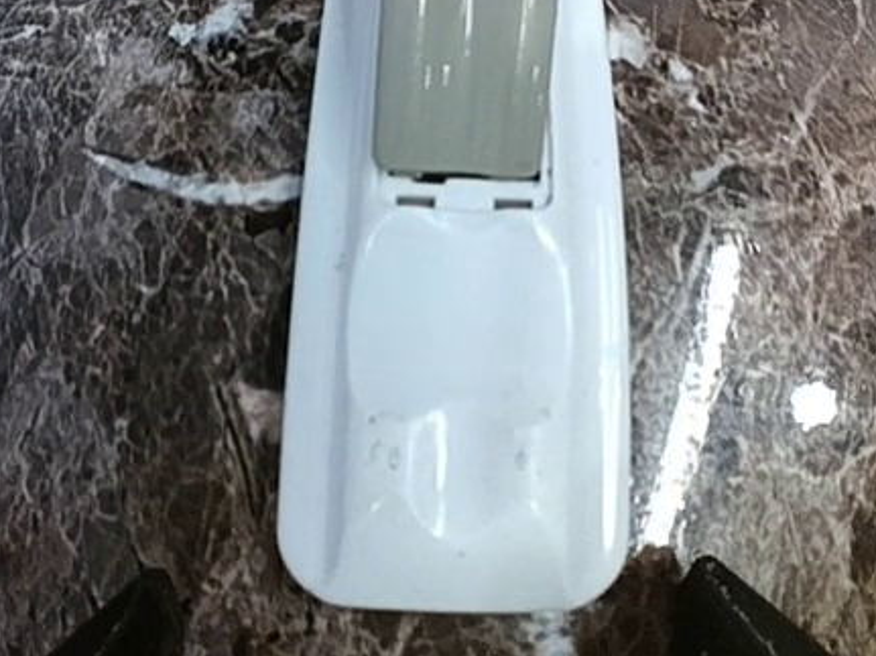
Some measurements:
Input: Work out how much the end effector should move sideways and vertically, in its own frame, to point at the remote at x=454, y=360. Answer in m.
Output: It's 0.002 m right and 0.037 m up.
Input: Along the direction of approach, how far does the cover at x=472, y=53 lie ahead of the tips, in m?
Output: Close to 0.028 m.
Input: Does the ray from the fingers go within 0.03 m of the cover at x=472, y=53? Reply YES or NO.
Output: NO.
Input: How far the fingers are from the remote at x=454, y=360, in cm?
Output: Looks like 3.9 cm.
